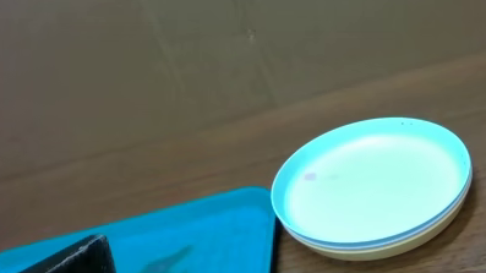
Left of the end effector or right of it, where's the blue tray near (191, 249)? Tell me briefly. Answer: Left, I think.
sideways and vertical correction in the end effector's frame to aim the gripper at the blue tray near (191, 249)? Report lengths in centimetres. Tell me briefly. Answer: Go 11.3 centimetres to the left and 22.3 centimetres down.
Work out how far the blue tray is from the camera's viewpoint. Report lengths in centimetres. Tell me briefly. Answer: Looks like 40.1 centimetres.
